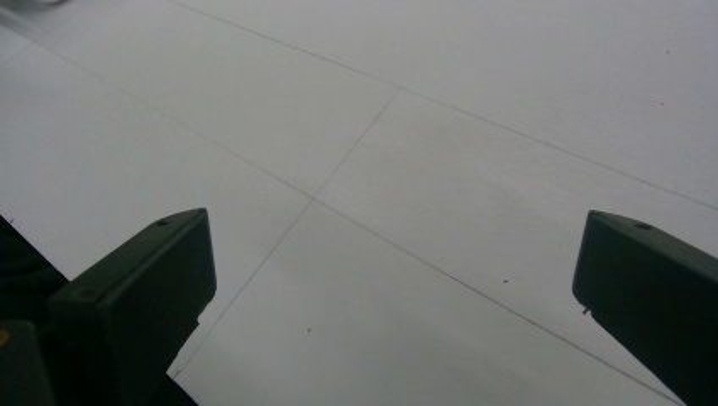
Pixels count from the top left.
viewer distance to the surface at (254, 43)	10.8 in.
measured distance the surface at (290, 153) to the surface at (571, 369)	7.0 in.
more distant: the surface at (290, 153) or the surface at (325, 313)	The surface at (290, 153).
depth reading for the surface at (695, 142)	7.5 in.
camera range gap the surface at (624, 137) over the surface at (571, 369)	1.8 in.
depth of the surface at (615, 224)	3.2 in.
